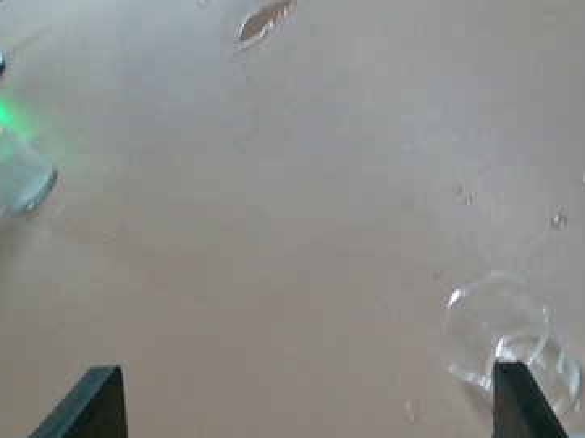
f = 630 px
Does the cup seen at x=498, y=319 lie left or right of the jaws? Answer: right
Tool tip moves 7.6 centimetres along its heading. Still short of the cup seen at x=498, y=319 afterwards? Answer: yes
